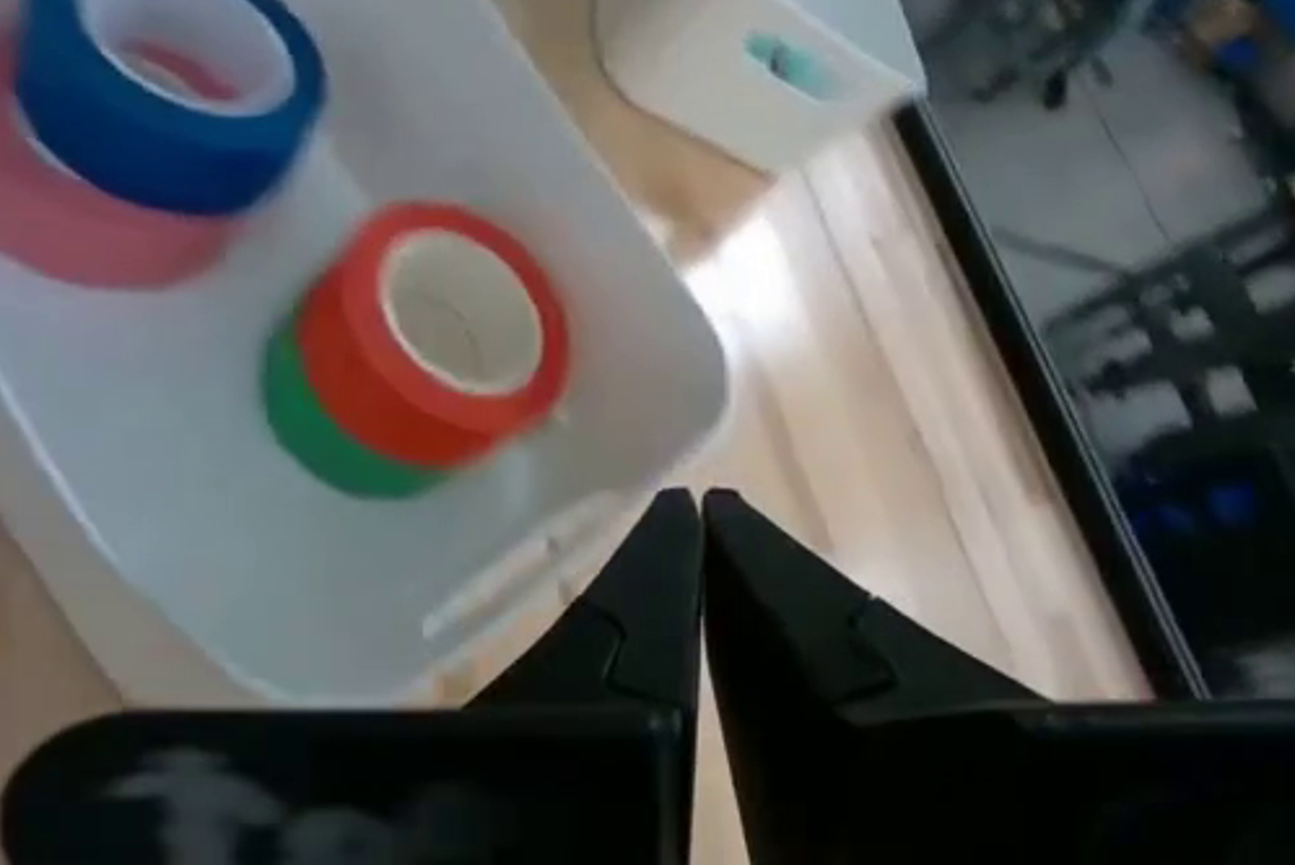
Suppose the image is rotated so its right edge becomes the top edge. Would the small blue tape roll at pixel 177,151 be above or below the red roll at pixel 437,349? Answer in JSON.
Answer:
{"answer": "below"}
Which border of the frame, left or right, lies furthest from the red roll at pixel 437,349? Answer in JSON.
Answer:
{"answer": "right"}
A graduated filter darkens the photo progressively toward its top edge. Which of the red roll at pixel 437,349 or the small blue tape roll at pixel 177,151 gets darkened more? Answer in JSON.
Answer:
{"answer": "the small blue tape roll"}
